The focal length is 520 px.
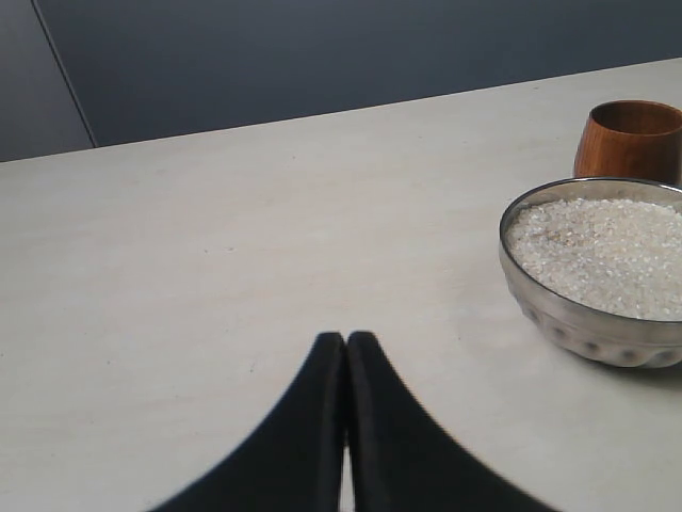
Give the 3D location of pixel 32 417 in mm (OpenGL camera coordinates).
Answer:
(-190, -115, -328)

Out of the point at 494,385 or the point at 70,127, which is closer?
the point at 494,385

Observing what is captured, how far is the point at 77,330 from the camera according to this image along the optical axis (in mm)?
388

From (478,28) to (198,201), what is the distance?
1.910 ft

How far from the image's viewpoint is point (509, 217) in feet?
1.113

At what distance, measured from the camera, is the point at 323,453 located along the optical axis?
0.233ft

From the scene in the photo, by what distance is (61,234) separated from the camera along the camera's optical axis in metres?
0.502

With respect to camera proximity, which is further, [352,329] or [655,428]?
[352,329]

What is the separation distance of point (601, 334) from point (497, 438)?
0.077m

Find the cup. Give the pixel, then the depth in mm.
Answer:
(631, 140), 378 mm

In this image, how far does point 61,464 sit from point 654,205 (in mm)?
396

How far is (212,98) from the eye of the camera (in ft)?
2.873

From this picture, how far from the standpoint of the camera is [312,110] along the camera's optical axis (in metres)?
0.900

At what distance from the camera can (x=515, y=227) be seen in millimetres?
338

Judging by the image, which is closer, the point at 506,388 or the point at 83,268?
the point at 506,388

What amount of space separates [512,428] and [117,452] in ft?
0.723

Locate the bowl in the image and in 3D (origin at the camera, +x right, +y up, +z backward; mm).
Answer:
(575,321), at (122, -46, -273)

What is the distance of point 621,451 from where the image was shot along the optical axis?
26.9cm

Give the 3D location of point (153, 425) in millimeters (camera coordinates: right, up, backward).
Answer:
(-110, -114, -313)
